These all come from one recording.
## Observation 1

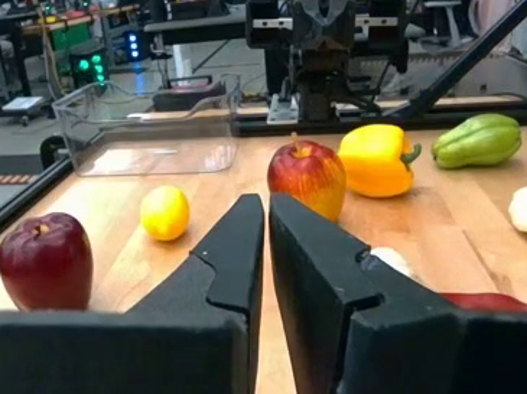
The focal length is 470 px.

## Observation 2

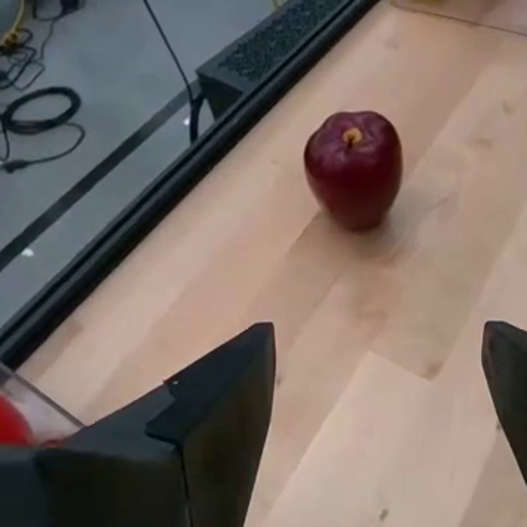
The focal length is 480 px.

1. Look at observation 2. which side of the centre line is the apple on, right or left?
Right.
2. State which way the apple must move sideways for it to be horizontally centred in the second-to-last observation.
Right.
